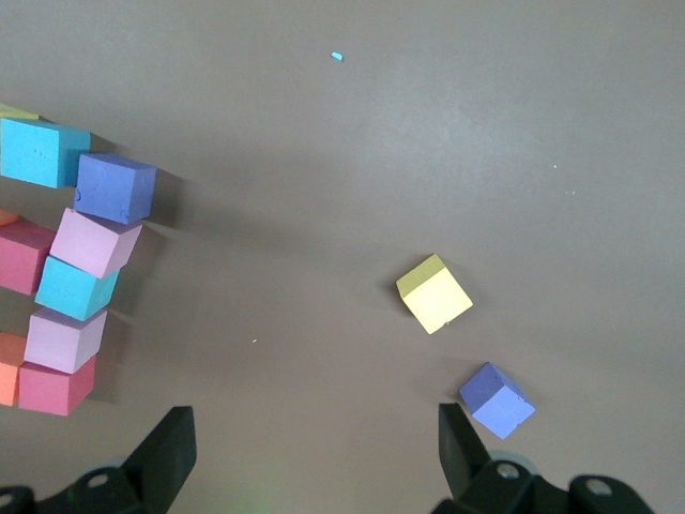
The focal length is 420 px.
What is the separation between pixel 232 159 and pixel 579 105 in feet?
1.349

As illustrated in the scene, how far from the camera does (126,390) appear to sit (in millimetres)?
578

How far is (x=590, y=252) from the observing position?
52.6cm

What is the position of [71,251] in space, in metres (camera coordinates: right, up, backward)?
(-0.306, 0.009, -0.459)

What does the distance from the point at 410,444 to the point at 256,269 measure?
1.124 feet

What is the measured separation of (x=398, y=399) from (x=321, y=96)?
1.357 feet

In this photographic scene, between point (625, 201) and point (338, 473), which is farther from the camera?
point (338, 473)

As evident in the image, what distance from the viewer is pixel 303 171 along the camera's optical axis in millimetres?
497

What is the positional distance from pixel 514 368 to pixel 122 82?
0.612 metres

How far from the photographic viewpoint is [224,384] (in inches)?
22.69

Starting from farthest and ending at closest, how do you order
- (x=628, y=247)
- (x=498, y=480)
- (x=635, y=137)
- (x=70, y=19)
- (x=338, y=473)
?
1. (x=338, y=473)
2. (x=628, y=247)
3. (x=635, y=137)
4. (x=70, y=19)
5. (x=498, y=480)

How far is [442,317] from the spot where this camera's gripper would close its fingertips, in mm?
346

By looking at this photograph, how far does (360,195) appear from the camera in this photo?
0.505 meters

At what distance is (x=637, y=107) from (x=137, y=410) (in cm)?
75.8

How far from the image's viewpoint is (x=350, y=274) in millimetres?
533

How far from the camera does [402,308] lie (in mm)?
546

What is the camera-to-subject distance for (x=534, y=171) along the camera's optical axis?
498mm

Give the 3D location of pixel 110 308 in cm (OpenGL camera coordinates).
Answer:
(-30.9, -6.6, -54.4)

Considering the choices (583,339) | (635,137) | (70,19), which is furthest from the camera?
(583,339)

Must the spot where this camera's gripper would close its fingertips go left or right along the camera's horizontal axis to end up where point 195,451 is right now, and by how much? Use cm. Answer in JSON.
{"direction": "left", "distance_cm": 4.5}

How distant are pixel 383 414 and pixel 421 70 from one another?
45.5cm

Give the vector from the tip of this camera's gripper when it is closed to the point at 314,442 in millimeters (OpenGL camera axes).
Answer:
(-34, -210, -440)

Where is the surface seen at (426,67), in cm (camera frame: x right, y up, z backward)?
(9.2, 21.5, -46.5)

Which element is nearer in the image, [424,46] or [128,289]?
[424,46]

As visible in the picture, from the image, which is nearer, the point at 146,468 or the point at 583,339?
the point at 146,468

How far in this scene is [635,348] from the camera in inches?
22.25

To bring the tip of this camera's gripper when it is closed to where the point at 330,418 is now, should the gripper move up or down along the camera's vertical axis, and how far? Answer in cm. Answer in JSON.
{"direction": "down", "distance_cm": 16.9}
